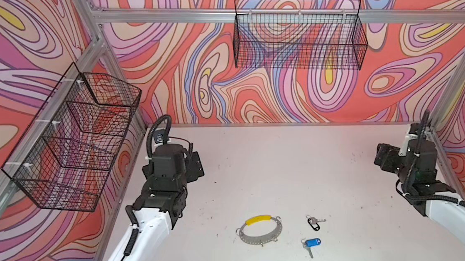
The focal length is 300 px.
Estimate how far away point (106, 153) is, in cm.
72.3
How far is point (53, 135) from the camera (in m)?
0.721
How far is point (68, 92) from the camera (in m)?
0.777
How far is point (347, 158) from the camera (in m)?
1.132
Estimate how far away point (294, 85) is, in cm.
115.8
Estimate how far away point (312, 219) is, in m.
0.967
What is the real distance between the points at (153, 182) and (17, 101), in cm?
36.2
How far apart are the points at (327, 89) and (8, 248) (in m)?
1.026
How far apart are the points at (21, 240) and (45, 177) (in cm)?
14.5
